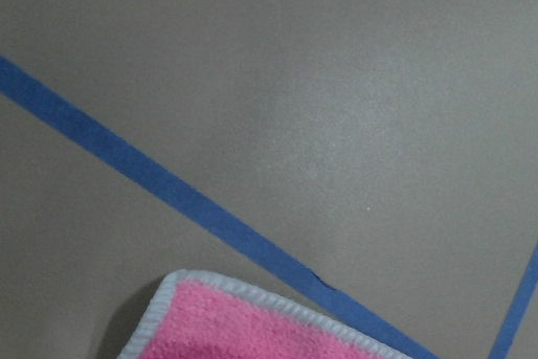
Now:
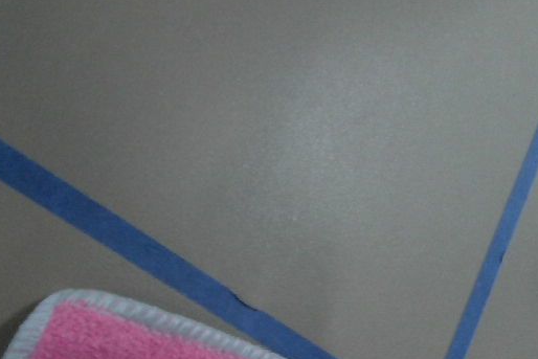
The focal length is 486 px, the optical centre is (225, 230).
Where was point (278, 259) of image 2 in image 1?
[354, 244]
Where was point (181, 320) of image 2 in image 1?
[277, 298]
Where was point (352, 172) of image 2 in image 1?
[419, 166]
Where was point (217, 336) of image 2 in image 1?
[305, 312]
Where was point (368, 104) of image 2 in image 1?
[434, 104]
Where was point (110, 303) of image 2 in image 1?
[221, 282]
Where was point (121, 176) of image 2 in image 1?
[224, 171]
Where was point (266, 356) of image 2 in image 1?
[344, 330]
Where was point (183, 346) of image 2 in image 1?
[278, 320]
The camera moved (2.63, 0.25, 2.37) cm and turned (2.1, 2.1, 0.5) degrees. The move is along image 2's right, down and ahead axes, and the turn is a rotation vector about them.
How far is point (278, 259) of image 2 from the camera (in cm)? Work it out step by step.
Same point in image 1: (354, 244)
Lens distortion: small
Without the rotation = (354, 244) rotated by (-2.1, -2.1, -0.5) degrees = (335, 261)
Parallax in x = 335 - 278 = 57 px
Pixels from centre = 335 - 225 = 110 px
Depth = (focal length * move right - pixels from centre * move ahead) / parallax = (486 * 2.63 - 110 * 2.37) / 57 = (1278.18 - 260.7) / 57 = 1017.48 / 57 = 17.9 cm
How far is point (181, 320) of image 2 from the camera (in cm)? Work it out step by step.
Same point in image 1: (277, 298)
Lens distortion: small
Without the rotation = (277, 298) rotated by (-2.1, -2.1, -0.5) degrees = (260, 316)
Parallax in x = 260 - 181 = 79 px
Pixels from centre = 260 - 225 = 35 px
Depth = (focal length * move right - pixels from centre * move ahead) / parallax = (486 * 2.63 - 35 * 2.37) / 79 = (1278.18 - 82.95) / 79 = 1195.23 / 79 = 15.1 cm
